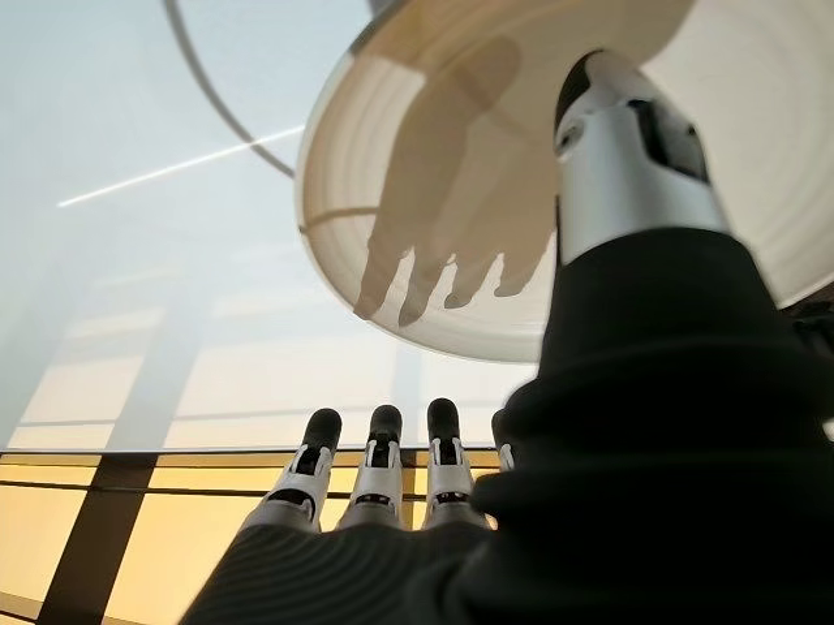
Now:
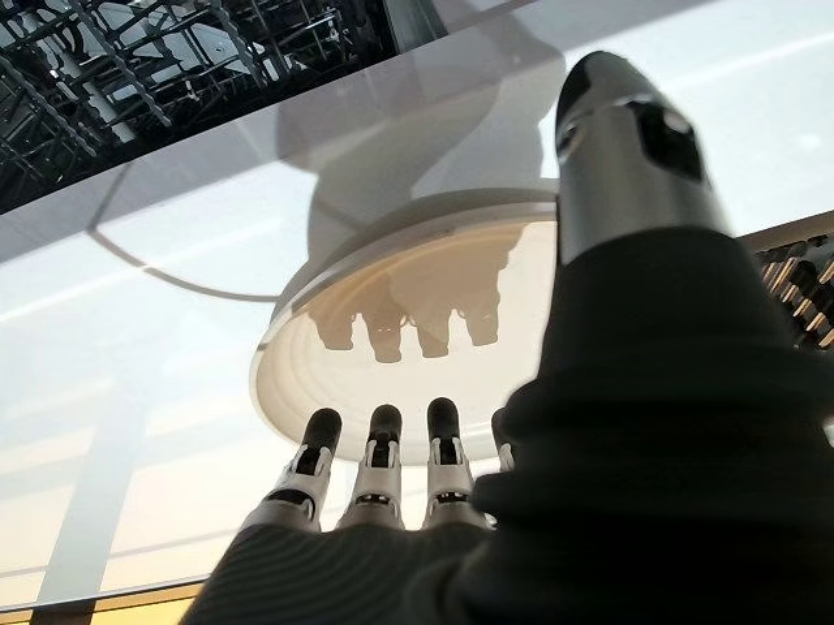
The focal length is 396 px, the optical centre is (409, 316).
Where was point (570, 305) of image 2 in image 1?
on the gripper
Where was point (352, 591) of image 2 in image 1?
on the gripper
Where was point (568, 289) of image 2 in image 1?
on the gripper
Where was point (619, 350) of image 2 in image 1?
on the gripper
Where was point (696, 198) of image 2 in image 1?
on the gripper
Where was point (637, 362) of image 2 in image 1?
on the gripper
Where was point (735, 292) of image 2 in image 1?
on the gripper
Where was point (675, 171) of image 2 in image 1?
on the gripper
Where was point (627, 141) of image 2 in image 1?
on the gripper
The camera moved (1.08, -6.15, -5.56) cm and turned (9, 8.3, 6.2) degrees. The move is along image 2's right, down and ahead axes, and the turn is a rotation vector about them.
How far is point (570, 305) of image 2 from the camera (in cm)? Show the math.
Same point in image 1: it moves with the camera, so can't triangulate
Depth: about 6.0 cm
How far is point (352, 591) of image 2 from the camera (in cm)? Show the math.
Same point in image 1: it moves with the camera, so can't triangulate
Depth: about 6.4 cm
